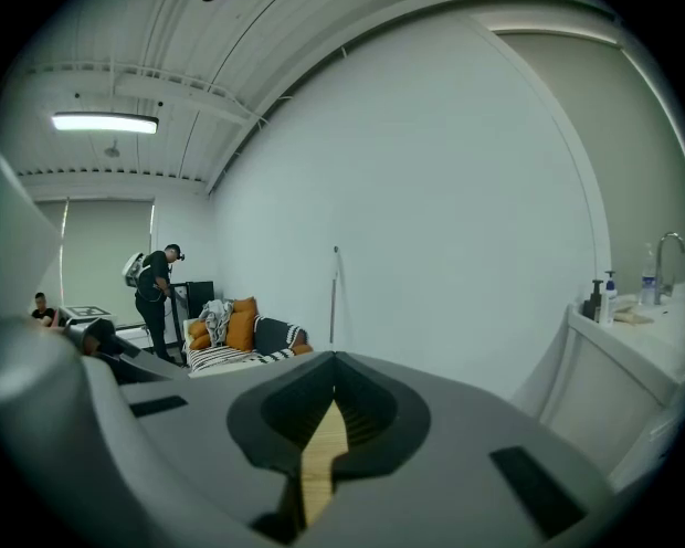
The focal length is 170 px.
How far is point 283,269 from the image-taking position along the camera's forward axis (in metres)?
1.175

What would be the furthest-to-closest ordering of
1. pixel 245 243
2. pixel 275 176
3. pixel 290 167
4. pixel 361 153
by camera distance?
pixel 245 243
pixel 275 176
pixel 290 167
pixel 361 153

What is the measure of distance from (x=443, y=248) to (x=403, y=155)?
1.443 feet

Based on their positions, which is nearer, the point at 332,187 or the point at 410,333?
the point at 410,333

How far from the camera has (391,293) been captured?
0.709 metres

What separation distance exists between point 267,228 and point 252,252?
1.175 ft

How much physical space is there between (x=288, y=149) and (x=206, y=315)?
1686 millimetres

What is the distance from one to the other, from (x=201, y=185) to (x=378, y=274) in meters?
3.554

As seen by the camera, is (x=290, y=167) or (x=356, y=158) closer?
(x=356, y=158)

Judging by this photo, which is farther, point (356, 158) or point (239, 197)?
point (239, 197)

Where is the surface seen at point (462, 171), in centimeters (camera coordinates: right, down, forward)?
(45.2, -38.4, 49.5)

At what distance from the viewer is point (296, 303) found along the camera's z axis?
3.626 feet

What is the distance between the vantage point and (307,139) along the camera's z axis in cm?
96.1

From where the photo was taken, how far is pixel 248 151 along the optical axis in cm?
156.2

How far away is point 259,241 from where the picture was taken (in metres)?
1.382

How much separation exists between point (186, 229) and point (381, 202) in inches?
123.63

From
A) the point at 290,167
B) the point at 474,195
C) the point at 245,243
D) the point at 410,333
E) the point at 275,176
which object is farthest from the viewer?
the point at 245,243

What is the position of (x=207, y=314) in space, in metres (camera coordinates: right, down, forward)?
(-1.332, 0.400, 1.360)

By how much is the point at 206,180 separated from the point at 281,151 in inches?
94.62

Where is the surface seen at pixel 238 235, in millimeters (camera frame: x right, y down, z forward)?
(-1187, -434, 1699)

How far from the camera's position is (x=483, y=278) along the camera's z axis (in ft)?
1.614

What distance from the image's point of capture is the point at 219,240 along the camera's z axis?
2.211 metres

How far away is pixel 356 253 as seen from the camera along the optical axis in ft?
2.643
